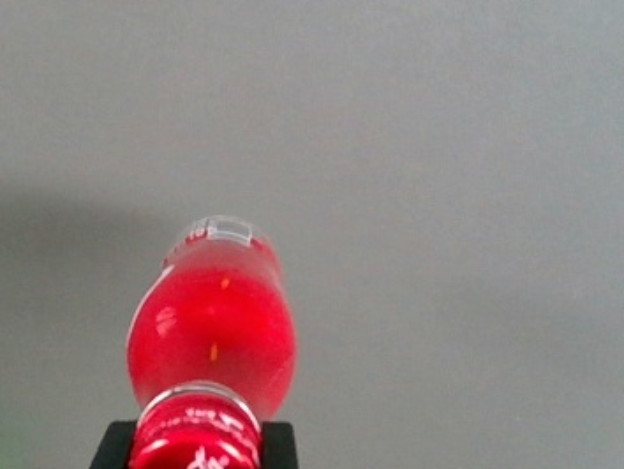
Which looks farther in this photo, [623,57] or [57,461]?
[57,461]

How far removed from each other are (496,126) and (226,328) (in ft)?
1.53

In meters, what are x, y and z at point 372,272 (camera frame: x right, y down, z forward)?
(0.053, 0.034, 0.617)

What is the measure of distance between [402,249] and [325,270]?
71 mm

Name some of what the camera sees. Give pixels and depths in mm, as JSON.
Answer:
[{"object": "bottle", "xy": [208, 325], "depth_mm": 169}]

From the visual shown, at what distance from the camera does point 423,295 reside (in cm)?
63.0

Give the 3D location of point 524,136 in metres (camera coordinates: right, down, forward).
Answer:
(0.177, -0.083, 0.594)

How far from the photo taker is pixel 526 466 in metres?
0.70

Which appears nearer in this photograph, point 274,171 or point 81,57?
point 81,57

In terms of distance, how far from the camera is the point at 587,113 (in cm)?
59.5

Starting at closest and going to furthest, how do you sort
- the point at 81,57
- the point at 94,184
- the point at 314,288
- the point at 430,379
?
the point at 81,57 < the point at 94,184 < the point at 314,288 < the point at 430,379

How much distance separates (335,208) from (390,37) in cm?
14.8

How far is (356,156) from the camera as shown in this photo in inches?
22.84

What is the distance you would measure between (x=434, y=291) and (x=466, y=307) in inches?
1.37

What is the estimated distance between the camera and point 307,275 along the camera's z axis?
1.999ft

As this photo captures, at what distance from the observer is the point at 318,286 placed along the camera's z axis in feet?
2.02

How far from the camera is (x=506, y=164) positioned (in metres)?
0.60

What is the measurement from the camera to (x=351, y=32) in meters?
0.55
